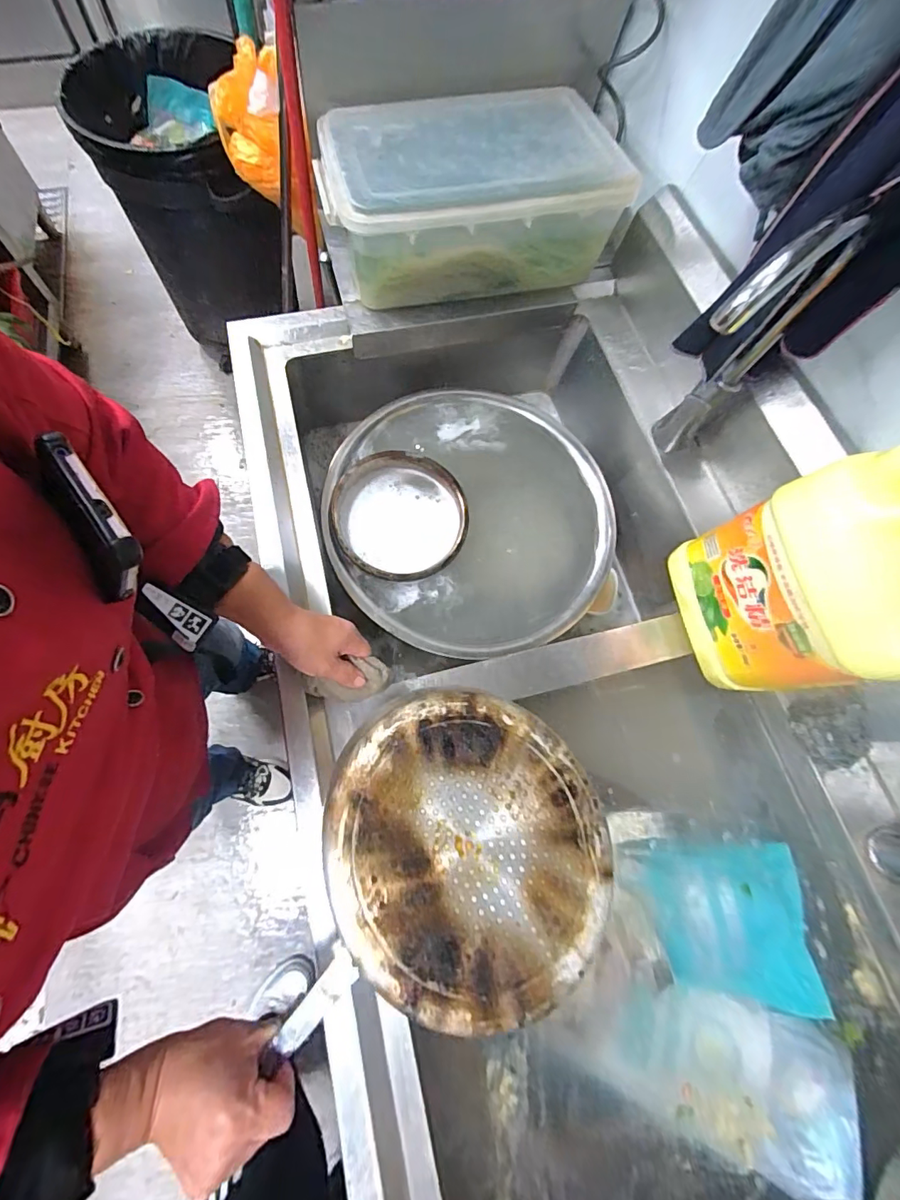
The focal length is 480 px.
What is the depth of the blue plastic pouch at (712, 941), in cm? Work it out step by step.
Opposite edges: (628, 849), (832, 1019)
Physical size ≈ 31.6 cm
Size in pixels = √((832 - 628)² + (1019 - 849)²) = 266 px
Depth = focal length × physical size / size in pixels = 480 × 31.6 / 266 = 57.0 cm
